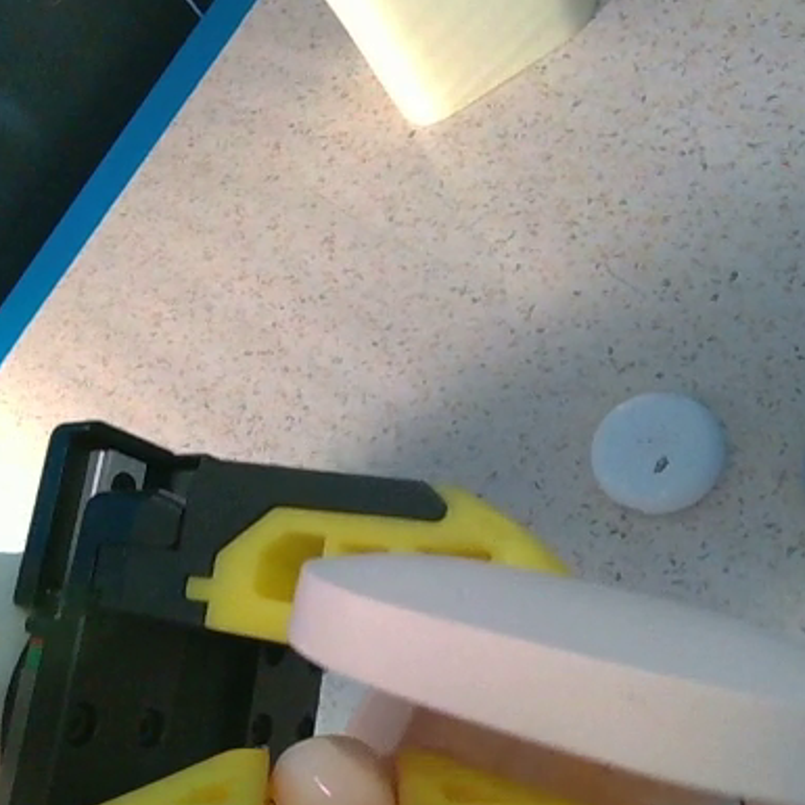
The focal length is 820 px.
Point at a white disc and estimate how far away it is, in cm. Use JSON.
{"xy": [657, 450], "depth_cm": 31.5}
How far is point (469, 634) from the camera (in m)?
0.071
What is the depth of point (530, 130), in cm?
42.8
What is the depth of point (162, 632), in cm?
14.0
